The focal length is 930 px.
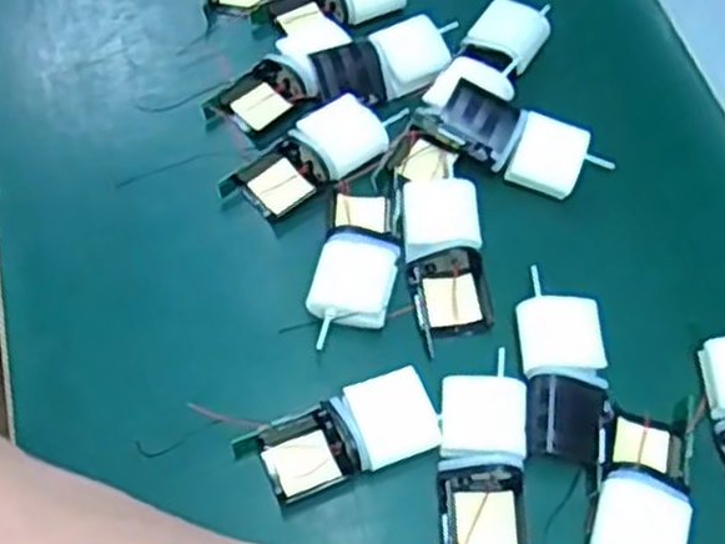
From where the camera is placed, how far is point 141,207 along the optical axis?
18.30 inches

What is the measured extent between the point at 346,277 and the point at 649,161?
17.8 centimetres

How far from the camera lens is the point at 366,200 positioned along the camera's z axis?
1.562 feet

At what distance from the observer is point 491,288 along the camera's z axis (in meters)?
0.451

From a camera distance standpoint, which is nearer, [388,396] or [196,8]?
[388,396]

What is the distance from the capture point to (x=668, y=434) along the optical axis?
1.389 feet

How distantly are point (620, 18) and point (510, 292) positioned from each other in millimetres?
199

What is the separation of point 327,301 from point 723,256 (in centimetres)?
20.2

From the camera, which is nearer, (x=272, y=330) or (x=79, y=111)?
(x=272, y=330)

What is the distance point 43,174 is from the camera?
0.474 meters

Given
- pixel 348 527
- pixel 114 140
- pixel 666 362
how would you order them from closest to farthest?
pixel 348 527, pixel 666 362, pixel 114 140

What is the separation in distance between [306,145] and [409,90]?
2.73 inches

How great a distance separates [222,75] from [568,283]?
219 mm

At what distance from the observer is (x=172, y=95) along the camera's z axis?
1.639ft

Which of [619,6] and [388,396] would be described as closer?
[388,396]

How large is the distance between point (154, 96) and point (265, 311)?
0.467 ft

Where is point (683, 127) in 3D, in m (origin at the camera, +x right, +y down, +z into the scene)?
(0.173, -0.078, 0.503)

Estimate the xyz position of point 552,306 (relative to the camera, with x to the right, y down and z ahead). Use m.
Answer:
(0.088, 0.016, 0.430)

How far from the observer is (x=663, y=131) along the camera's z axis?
19.67 inches

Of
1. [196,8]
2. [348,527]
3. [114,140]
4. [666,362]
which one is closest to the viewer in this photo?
[348,527]

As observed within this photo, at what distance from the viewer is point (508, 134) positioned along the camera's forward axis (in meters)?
0.474

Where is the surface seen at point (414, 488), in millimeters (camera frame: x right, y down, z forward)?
(23, 94, 401)

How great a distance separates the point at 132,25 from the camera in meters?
0.521
